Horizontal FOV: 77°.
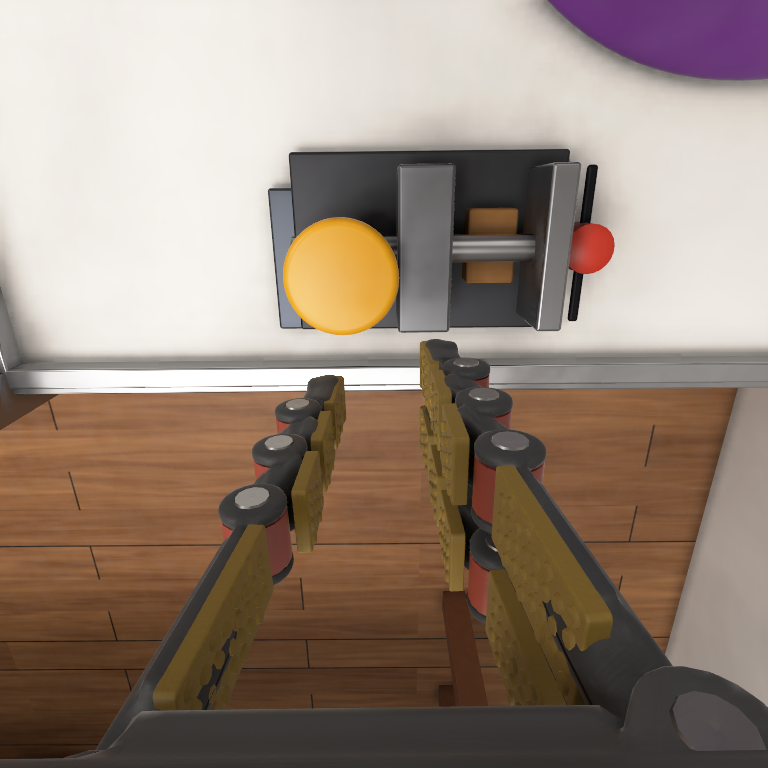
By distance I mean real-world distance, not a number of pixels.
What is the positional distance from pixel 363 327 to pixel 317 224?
56 mm

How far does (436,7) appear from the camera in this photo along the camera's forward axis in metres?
0.274

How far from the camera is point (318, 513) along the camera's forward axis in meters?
0.127

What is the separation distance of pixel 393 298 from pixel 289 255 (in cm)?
5.7

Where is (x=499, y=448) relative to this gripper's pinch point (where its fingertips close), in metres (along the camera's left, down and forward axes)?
(-0.025, 0.001, -0.068)

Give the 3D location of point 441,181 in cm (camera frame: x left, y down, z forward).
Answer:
(-3.0, -10.5, 25.2)

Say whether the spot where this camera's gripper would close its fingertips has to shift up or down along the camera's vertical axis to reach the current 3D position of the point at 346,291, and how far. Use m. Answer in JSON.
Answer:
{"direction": "up", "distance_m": 0.060}

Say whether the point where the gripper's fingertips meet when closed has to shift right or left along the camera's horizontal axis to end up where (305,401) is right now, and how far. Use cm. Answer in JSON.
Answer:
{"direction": "left", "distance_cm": 2.5}

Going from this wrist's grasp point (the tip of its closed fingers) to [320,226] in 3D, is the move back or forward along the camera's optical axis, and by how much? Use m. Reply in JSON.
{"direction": "forward", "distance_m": 0.069}

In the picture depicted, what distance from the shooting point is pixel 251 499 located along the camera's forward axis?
0.107 m

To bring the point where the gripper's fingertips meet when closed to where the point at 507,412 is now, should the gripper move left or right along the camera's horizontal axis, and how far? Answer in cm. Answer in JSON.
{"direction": "right", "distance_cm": 3.2}

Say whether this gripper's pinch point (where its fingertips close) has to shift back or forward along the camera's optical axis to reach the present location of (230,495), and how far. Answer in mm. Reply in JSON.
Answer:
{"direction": "back", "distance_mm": 59}

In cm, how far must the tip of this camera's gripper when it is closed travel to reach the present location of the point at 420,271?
12.7

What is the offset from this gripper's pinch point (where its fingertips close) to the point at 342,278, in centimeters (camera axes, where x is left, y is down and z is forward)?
(2.0, -6.6, 7.8)

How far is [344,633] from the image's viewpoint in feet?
5.232

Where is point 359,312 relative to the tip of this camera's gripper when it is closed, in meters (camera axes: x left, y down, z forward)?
(0.012, -0.049, 0.084)

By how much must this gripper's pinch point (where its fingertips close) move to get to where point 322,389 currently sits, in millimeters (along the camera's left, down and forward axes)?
(21, -10, 0)

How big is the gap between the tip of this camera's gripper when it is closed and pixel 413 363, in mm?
174

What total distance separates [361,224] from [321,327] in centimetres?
5.6

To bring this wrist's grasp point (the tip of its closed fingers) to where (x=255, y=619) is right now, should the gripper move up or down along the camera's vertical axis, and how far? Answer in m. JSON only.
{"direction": "down", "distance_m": 0.035}
